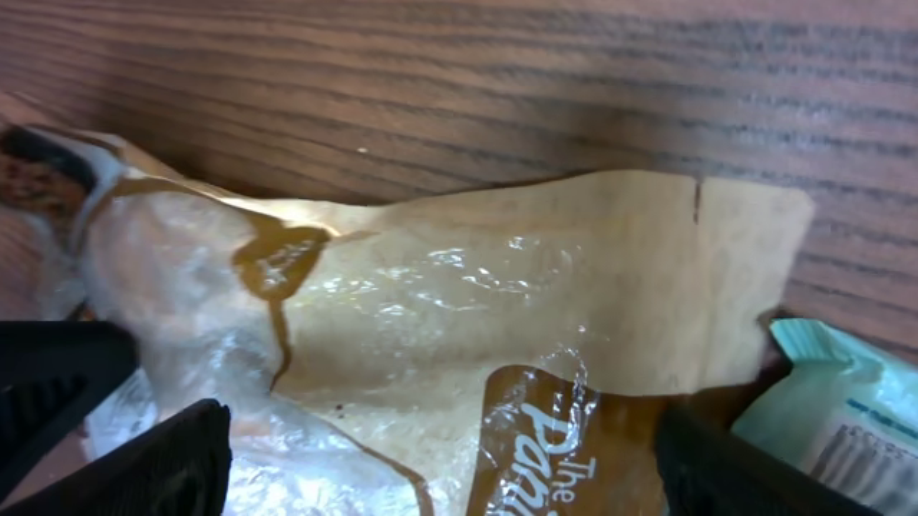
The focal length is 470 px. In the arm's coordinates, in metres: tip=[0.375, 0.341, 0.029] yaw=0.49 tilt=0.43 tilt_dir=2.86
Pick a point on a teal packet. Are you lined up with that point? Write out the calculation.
Teal packet: at (834, 420)
Going straight down, the gripper lands at: (489, 374)
Gap right in the picture ≈ 0.069 m
Gap up in the picture ≈ 0.005 m (as if seen from straight overhead; perspective puts the point's pixel below the landing spot)
Picture right, in the arm's axes = (cos(yaw), sin(yaw)) = (cos(0.49), sin(0.49)) = (0.882, 0.471)
Picture up, in the arm's axes = (-sin(yaw), cos(yaw)) = (-0.471, 0.882)
Move = gap right · picture right + gap up · picture up = 0.069 · (0.882, 0.471) + 0.005 · (-0.471, 0.882) = (0.059, 0.037) m
New position = tip + move = (0.375, 0.341) + (0.059, 0.037) = (0.434, 0.378) m
Distance to move = √(0.059² + 0.037²) = 0.070 m
Lined up (within 0.02 m)? 0.070 ≥ 0.02, so no
